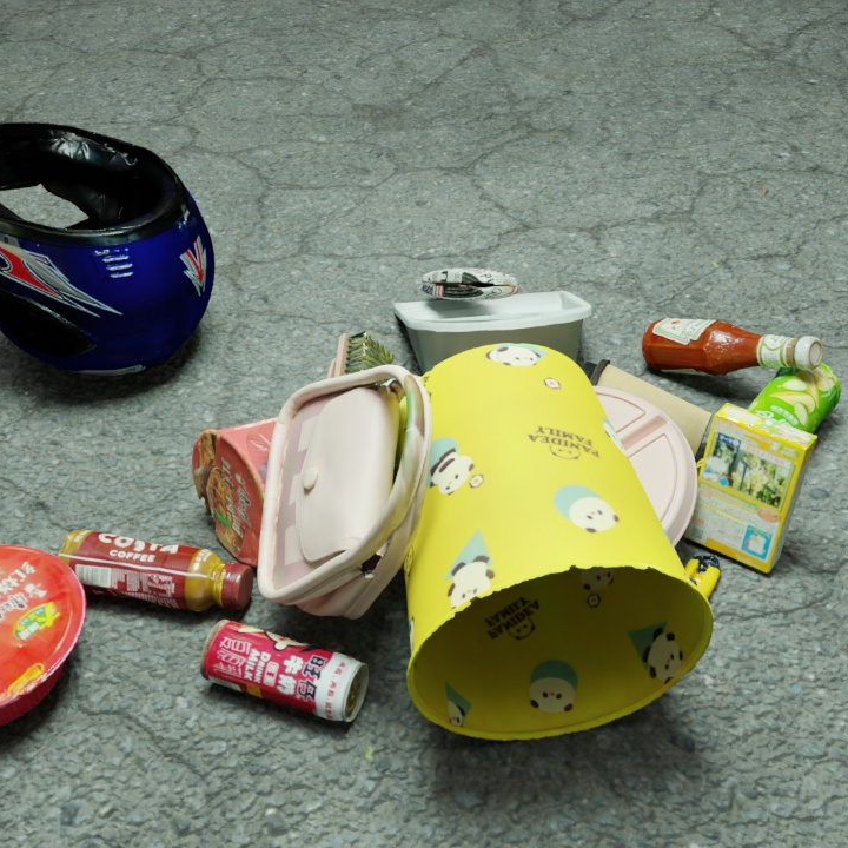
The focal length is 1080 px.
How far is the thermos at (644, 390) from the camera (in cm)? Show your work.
Opposite edges: (583, 362), (704, 446)
True span across the line of sight ~ 15.3 cm
Apparent span = sqrt((704 - 583)**2 + (446 - 362)**2) = 147 px
Distance from the camera = focal length * true span / apparent span = 1080 * 15.3 / 147 = 112.4 cm
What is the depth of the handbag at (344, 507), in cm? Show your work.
Opposite edges: (379, 365), (346, 617)
True span across the line of sight ~ 20.5 cm
Apparent span = sqrt((379 - 346)**2 + (617 - 365)**2) = 254 px
Distance from the camera = focal length * true span / apparent span = 1080 * 20.5 / 254 = 87.2 cm
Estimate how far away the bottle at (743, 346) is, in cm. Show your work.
Opposite edges: (641, 342), (823, 355)
True span across the line of sight ~ 19.7 cm
Apparent span = sqrt((823 - 641)**2 + (355 - 342)**2) = 182 px
Distance from the camera = focal length * true span / apparent span = 1080 * 19.7 / 182 = 116.9 cm
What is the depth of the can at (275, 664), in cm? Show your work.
Opposite edges: (205, 647), (365, 696)
True span across the line of sight ~ 14.0 cm
Apparent span = sqrt((365 - 205)**2 + (696 - 647)**2) = 167 px
Distance from the camera = focal length * true span / apparent span = 1080 * 14.0 / 167 = 90.5 cm
